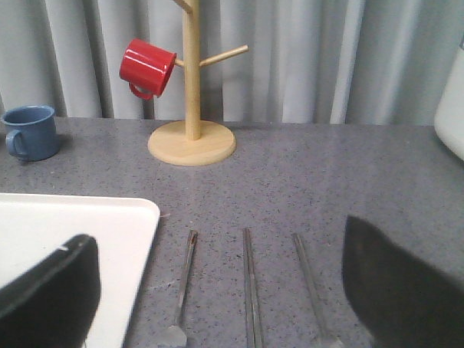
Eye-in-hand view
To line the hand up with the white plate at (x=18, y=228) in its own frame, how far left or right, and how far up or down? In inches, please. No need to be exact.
10 in left; 7 in down.
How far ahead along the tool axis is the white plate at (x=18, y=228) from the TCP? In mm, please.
Approximately 295 mm.
